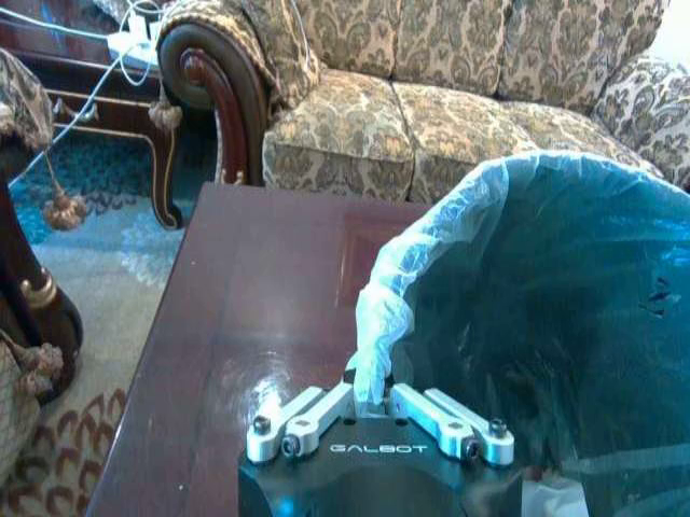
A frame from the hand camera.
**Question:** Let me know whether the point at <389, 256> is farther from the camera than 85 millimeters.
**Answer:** Yes.

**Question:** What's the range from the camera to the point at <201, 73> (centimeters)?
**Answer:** Roughly 103.0 centimeters.

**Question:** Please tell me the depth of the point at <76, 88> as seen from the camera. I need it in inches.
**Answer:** Roughly 44.0 inches.

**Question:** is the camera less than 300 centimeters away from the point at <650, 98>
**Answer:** Yes.

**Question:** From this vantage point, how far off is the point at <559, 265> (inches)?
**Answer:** Roughly 9.8 inches.

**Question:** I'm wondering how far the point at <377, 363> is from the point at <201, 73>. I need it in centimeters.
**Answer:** Roughly 108.5 centimeters.

